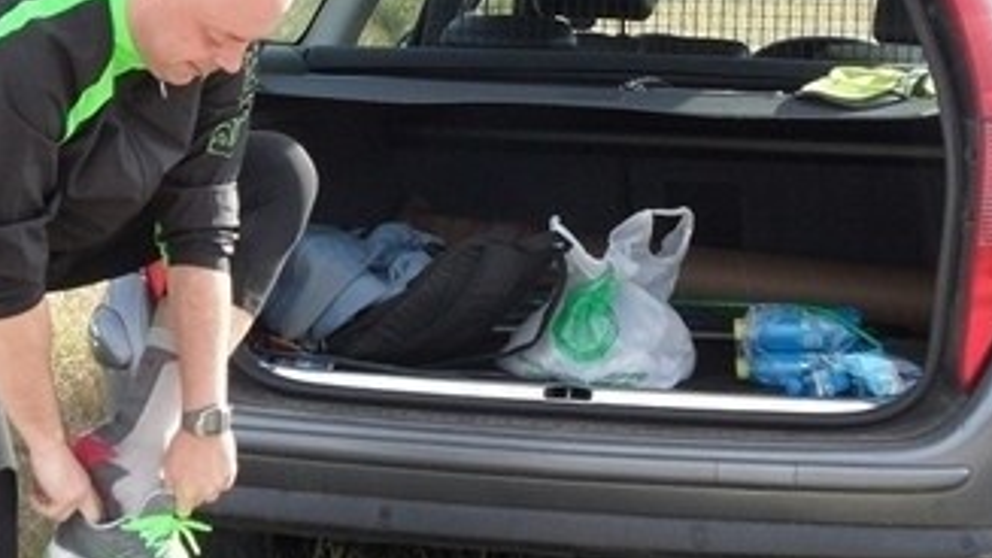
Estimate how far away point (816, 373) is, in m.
5.340
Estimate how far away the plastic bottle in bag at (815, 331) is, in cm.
553.9
